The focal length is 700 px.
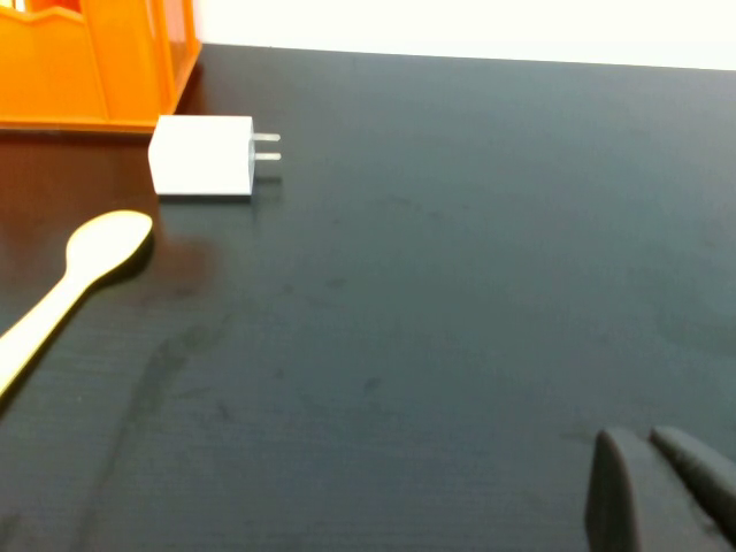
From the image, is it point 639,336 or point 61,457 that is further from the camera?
point 639,336

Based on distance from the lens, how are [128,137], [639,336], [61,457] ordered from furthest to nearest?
1. [128,137]
2. [639,336]
3. [61,457]

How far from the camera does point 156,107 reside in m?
0.426

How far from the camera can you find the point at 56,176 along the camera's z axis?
0.401m

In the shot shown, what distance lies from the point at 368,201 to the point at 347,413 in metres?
0.152

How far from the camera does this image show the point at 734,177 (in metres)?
0.424

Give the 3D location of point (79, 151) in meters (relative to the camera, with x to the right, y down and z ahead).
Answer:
(-0.172, -0.084, 0.423)

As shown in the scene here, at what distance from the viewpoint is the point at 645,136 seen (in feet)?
1.510

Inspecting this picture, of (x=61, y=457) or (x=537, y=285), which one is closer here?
(x=61, y=457)

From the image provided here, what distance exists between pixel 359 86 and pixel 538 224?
195 millimetres

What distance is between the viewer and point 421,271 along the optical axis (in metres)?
0.346

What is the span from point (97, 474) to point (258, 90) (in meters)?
0.320

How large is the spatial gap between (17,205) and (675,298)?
0.341 metres

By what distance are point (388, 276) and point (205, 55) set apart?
293 mm

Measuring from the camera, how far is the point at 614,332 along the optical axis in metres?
0.317

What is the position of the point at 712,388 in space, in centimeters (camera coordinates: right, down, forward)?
(14.4, 4.0, 29.4)

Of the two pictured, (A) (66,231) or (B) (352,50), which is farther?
(B) (352,50)

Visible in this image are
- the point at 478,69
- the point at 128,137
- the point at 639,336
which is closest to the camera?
the point at 639,336

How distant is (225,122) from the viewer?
1.285 feet

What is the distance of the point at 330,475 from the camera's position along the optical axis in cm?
25.5

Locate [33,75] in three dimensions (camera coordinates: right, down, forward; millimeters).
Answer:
(-193, -126, 409)

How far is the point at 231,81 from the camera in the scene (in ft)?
1.656

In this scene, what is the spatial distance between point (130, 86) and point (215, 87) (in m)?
0.089
